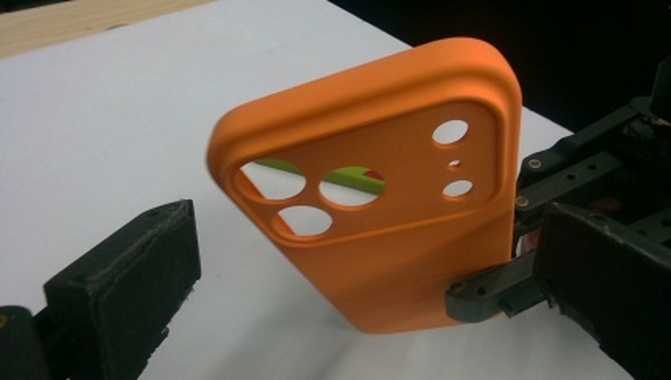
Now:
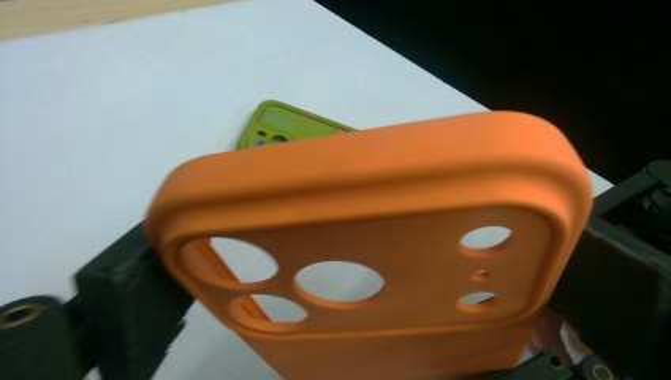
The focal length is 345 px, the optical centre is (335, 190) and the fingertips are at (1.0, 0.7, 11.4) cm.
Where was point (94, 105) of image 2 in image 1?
[106, 111]
